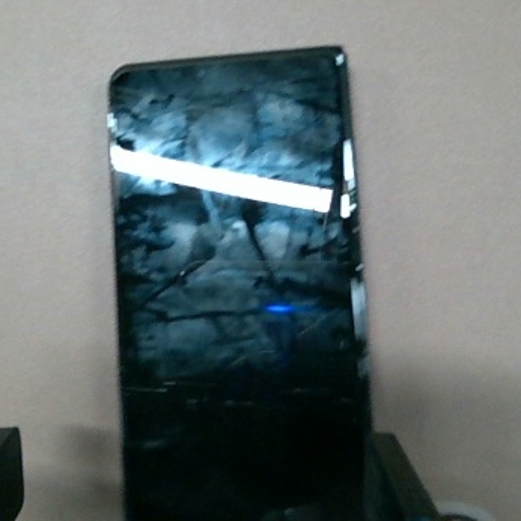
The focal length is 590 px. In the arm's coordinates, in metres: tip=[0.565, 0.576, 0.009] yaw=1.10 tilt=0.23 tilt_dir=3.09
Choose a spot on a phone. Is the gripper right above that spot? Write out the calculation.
Phone: pixel (244, 386)
Where the gripper would land: (198, 446)
Error right in the image: about 0.013 m
Error up in the image: about 0.017 m
Image right, in the arm's axes = (cos(yaw), sin(yaw)) = (cos(1.10), sin(1.10)) = (0.454, 0.891)
Image up, in the arm's axes = (-sin(yaw), cos(yaw)) = (-0.891, 0.454)
Move = error right * image right + error up * image up = 0.013 * (0.454, 0.891) + 0.017 * (-0.891, 0.454) = (-0.009, 0.019) m
Goal = tip + move = (0.565, 0.576) + (-0.009, 0.019) = (0.556, 0.595) m
Length of the move = sqrt((-0.009)^2 + 0.019^2) = 0.021 m
Lined up (within 0.02 m)? 0.021 >= 0.02, so no
